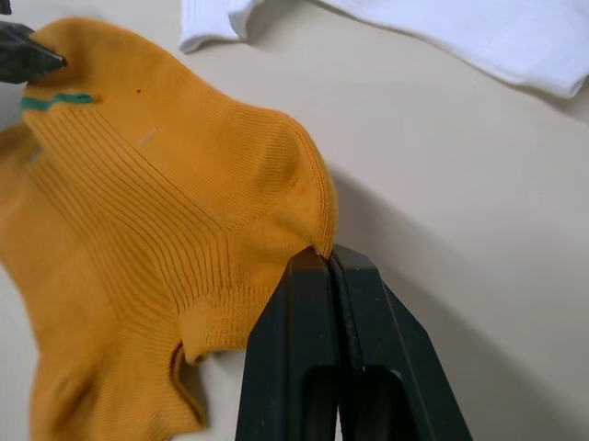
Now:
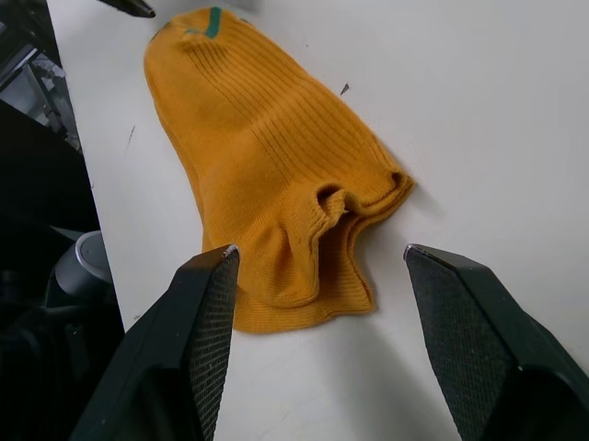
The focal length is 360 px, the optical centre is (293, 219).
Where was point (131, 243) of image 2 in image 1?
out of view
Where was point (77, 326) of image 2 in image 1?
out of view
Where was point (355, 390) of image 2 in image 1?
out of view
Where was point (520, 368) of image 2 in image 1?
on the gripper
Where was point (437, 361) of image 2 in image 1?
on the gripper
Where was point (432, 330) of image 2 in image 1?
on the gripper
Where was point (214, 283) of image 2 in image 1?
on the gripper
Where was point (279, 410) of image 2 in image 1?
out of view
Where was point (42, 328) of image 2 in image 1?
out of view
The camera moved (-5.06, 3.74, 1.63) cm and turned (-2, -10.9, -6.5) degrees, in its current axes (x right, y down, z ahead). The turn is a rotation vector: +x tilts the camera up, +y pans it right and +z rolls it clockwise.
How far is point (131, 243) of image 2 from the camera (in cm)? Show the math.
In image 1: out of view, so can't triangulate
Depth ≈ 20.3 cm
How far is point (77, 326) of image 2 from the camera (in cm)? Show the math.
In image 1: out of view, so can't triangulate
Depth ≈ 31.3 cm
